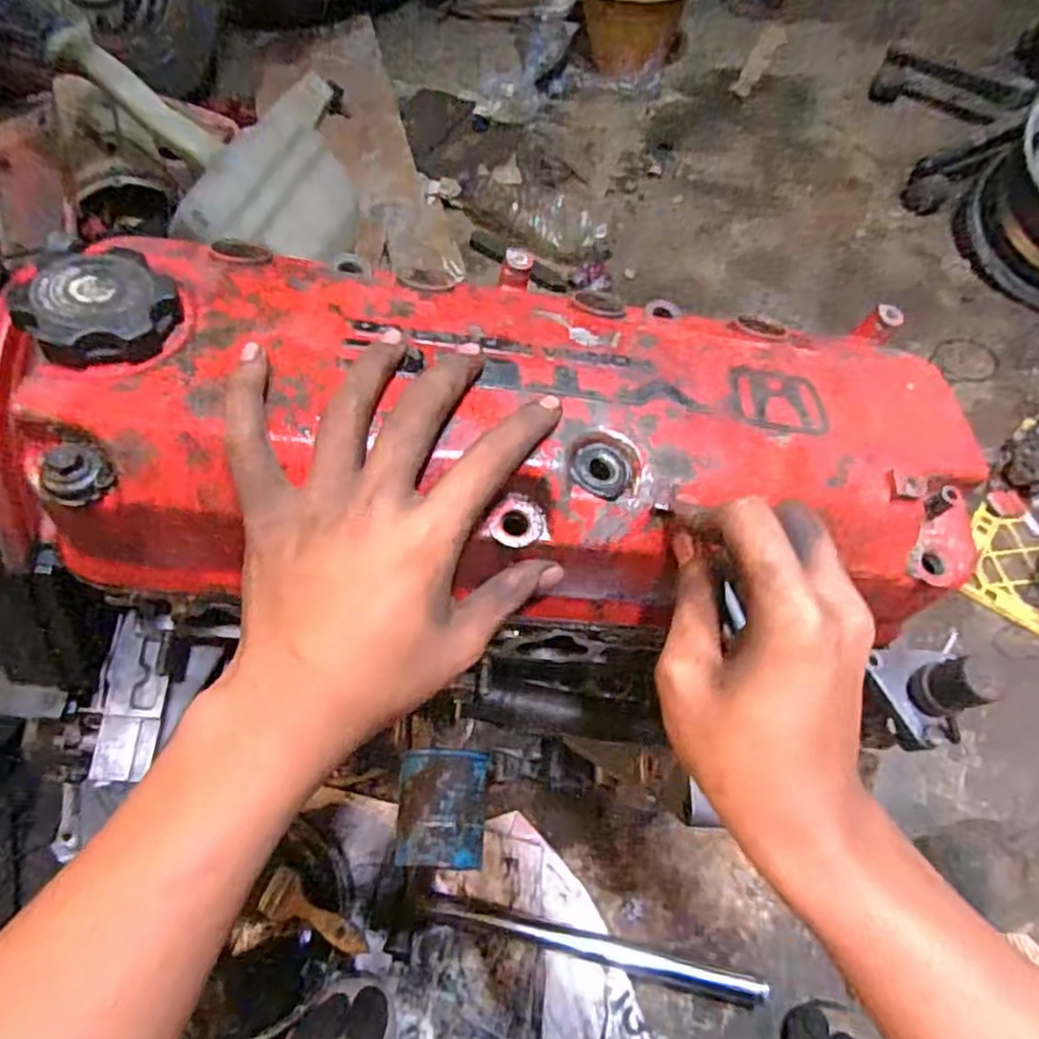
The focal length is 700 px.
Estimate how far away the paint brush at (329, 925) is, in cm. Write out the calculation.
Edges: (272, 873), (362, 954)
Real size across the view: about 11.2 cm
Apparent size = sqrt((362 - 272)^2 + (954 - 873)^2) = 121 px
Depth = focal length * real size / apparent size = 700 * 11.2 / 121 = 64.8 cm
